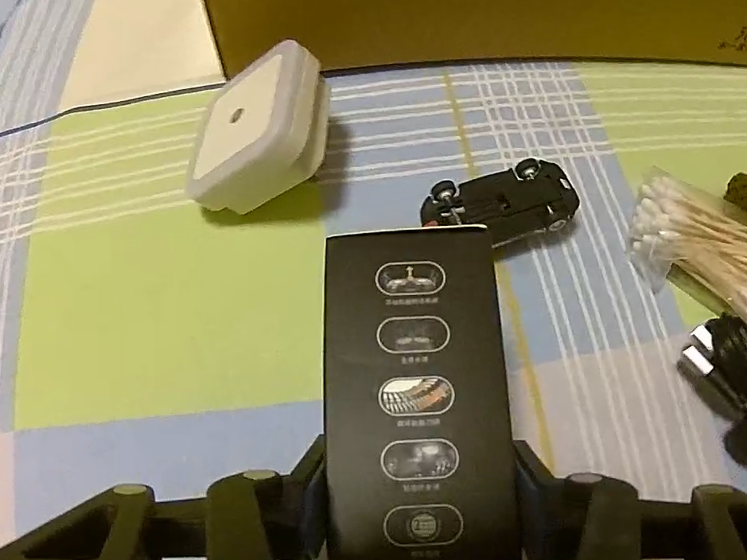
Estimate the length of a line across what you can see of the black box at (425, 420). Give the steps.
Real size ~ 4.0 cm
Opposite edges: (325, 425), (509, 417)
Size in pixels = sqrt((509 - 325)**2 + (425 - 417)**2) = 184 px
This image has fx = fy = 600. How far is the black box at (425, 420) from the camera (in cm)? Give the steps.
Distance = focal length * real size / size in pixels = 600 * 4.0 / 184 = 13.0 cm
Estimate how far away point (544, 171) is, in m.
0.246
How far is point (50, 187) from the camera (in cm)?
24.9
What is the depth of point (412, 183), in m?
0.263
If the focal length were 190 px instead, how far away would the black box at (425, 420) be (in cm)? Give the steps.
Distance = focal length * real size / size in pixels = 190 * 4.0 / 184 = 4.1 cm
